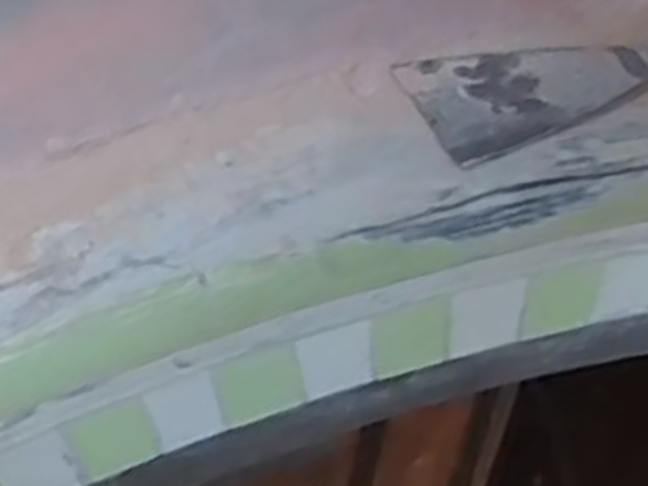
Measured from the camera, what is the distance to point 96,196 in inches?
17.64

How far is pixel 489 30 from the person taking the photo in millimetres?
494

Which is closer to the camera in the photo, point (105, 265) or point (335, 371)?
point (105, 265)

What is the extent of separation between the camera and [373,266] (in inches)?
16.45

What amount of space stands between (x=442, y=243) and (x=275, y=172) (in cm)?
7.7

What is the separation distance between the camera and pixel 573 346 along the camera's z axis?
69.0 cm

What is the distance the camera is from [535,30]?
50.2cm

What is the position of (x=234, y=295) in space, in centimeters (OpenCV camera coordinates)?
(-3.7, 2.2, 40.7)

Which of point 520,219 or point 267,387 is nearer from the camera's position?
point 520,219

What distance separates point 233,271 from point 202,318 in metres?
0.02

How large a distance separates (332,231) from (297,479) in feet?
1.60

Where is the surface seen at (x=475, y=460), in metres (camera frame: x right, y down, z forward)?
(0.131, 0.191, 0.897)

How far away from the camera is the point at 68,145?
437mm

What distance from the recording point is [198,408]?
0.58m

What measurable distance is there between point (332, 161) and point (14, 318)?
15.3 centimetres

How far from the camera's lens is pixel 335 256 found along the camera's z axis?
41.2 centimetres

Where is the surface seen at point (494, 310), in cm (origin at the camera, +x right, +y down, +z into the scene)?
(10.3, 4.1, 62.5)

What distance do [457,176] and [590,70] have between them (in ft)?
0.31

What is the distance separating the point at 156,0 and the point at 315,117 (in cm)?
9.1

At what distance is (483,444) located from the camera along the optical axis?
87.8cm
